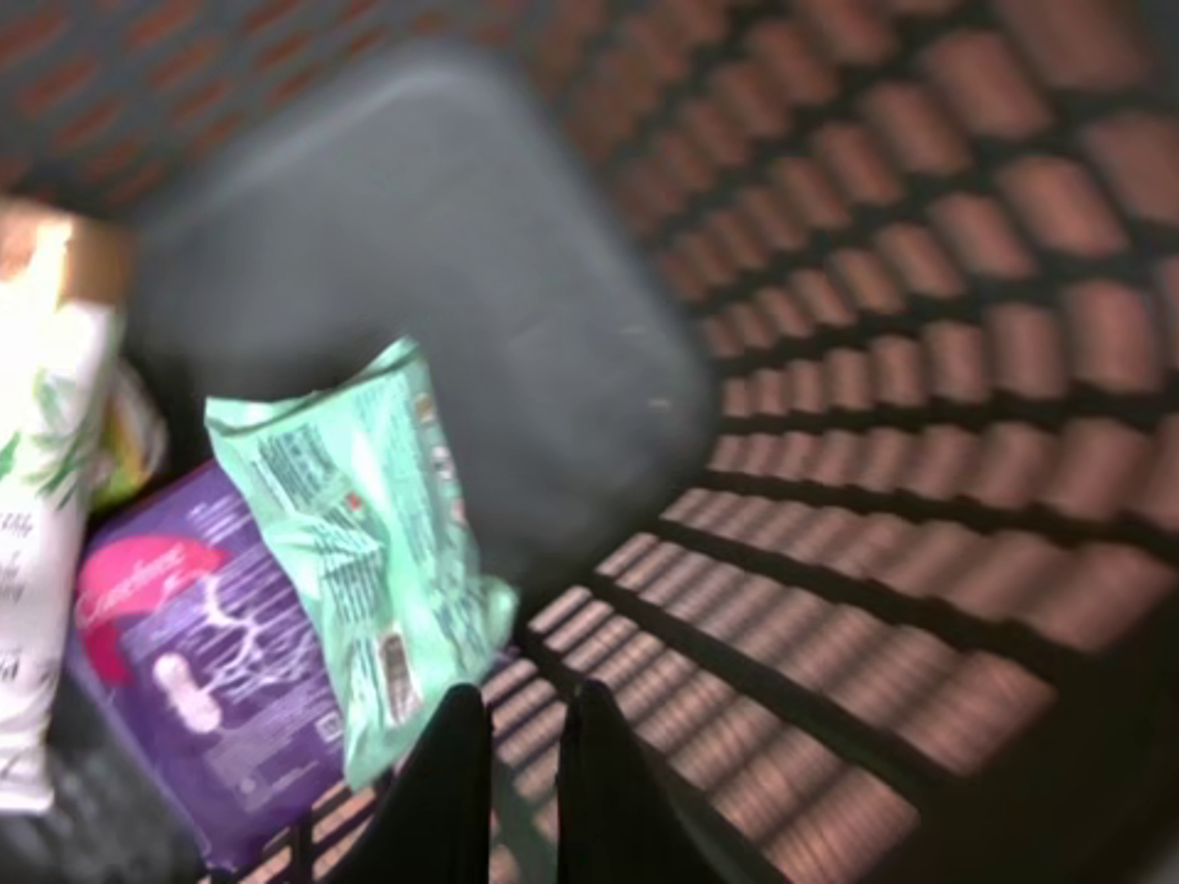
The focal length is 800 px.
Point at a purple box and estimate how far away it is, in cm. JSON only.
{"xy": [200, 671], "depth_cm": 26.8}
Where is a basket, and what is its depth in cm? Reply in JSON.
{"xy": [905, 553], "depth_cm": 21.1}
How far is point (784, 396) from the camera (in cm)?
31.2
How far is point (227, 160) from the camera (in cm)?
32.0
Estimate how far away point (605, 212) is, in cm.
35.1
